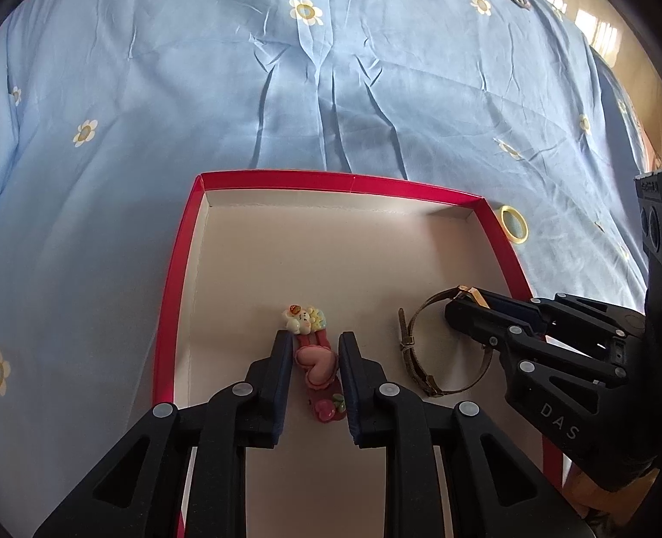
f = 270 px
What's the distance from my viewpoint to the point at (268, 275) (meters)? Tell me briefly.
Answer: The point at (268, 275) appears at a camera distance of 0.142 meters.
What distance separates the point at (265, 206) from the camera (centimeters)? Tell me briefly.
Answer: Seen from the camera, the point at (265, 206) lies at a depth of 16.0 centimeters.
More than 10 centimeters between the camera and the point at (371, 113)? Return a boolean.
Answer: True
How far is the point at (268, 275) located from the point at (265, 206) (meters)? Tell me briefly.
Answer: The estimated distance from the point at (265, 206) to the point at (268, 275) is 0.047 meters.
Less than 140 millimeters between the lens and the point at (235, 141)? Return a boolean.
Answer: False
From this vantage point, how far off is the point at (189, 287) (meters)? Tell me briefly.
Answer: The point at (189, 287) sits 0.123 meters from the camera.
